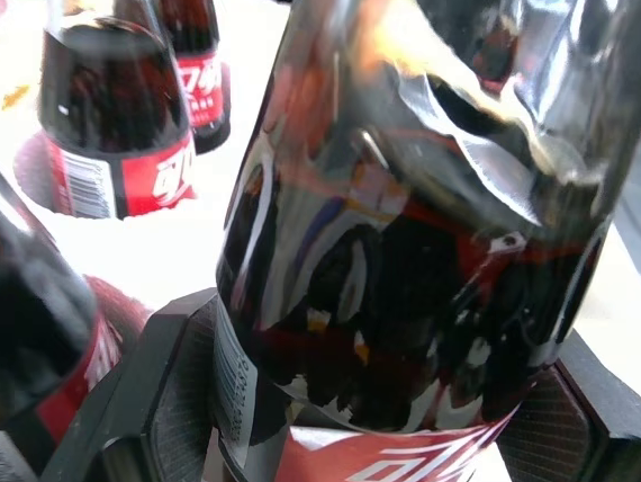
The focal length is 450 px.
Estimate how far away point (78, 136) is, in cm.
14.2
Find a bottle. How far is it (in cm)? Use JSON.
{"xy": [114, 113], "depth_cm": 14.1}
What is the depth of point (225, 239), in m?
0.066
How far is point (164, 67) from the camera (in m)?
0.148
